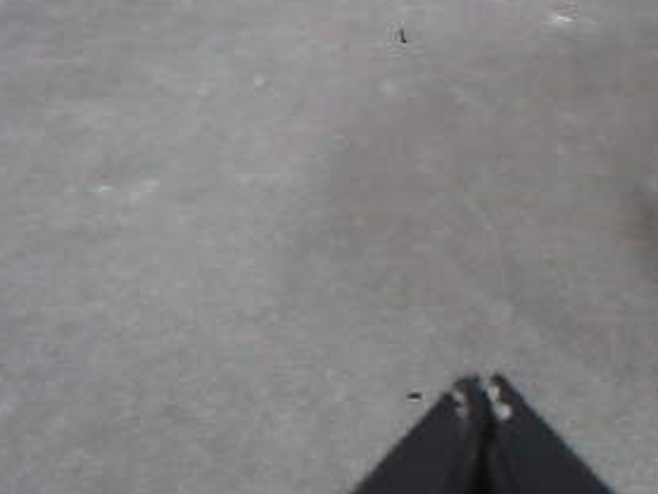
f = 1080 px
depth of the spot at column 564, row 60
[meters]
Approx. 0.476m.
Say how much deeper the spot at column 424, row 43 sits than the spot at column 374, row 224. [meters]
Approx. 0.123m.
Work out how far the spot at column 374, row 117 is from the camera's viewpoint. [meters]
Approx. 0.445m.
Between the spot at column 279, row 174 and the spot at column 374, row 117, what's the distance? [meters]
Approx. 0.055m.
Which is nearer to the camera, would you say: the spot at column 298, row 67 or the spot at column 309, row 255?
The spot at column 309, row 255.
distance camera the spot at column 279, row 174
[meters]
Approx. 0.414m.
